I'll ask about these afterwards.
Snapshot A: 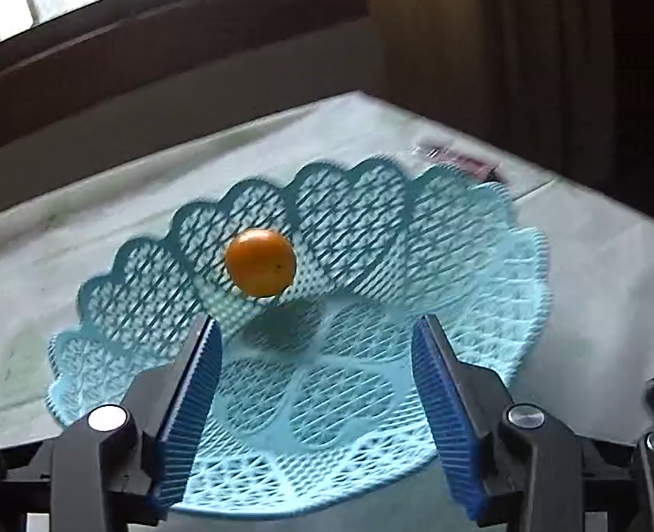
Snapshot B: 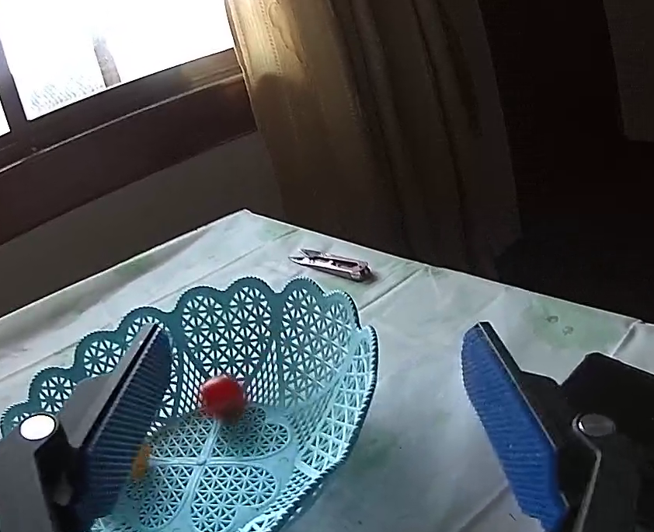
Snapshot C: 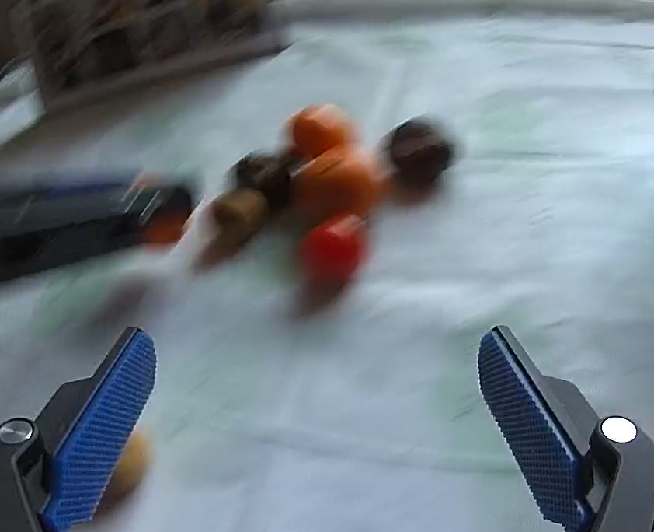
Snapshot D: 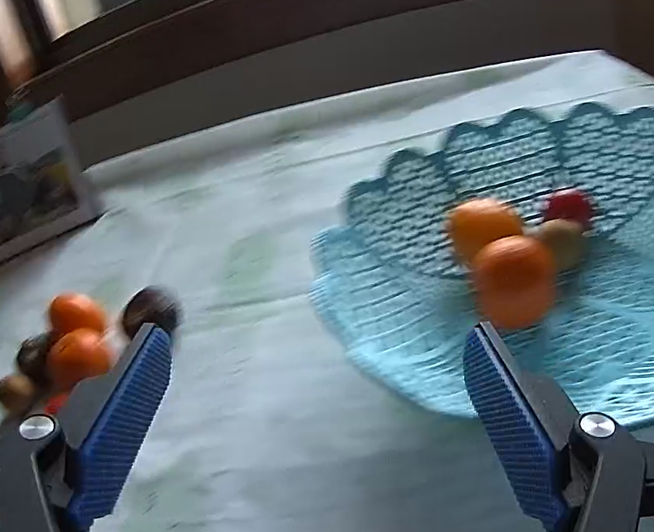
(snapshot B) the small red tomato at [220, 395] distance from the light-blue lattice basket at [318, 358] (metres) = 0.064
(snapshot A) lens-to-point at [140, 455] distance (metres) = 0.072
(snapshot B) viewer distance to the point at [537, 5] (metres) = 1.381
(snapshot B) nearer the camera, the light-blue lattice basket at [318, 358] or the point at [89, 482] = point at [89, 482]
